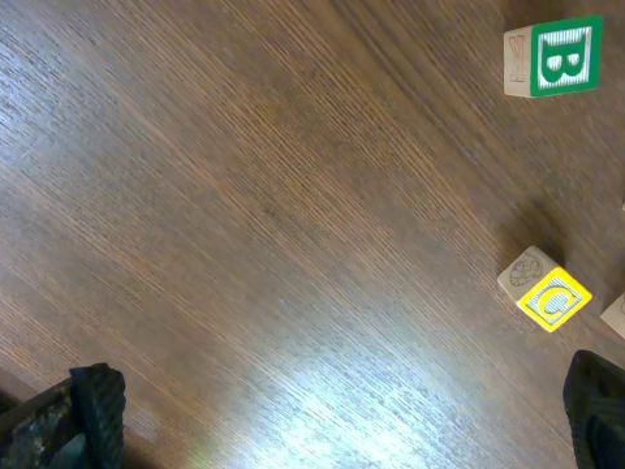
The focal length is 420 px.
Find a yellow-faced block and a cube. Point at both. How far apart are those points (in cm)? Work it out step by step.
Yellow-faced block: pixel (557, 297), depth ≈ 22.3 cm
Cube: pixel (552, 50), depth ≈ 18.0 cm
Difference across the image ≈ 11.5 cm
Depth difference = 22.3 − 18.0 = 4.3 cm
Total distance = √(difference across the image² + depth difference²) = √(11.5² + 4.3²) = 12.3 cm
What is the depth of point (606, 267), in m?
0.25
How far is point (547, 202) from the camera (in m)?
0.23
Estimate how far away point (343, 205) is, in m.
0.24
